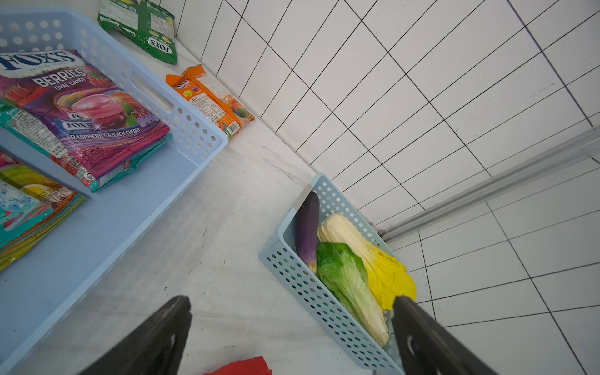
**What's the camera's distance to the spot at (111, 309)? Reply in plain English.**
Close to 22.1 cm.

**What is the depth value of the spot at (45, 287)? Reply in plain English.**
Maybe 20.1 cm.

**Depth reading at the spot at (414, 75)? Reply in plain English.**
43.3 cm or so.

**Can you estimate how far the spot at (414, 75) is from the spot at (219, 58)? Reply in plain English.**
Roughly 46.9 cm.

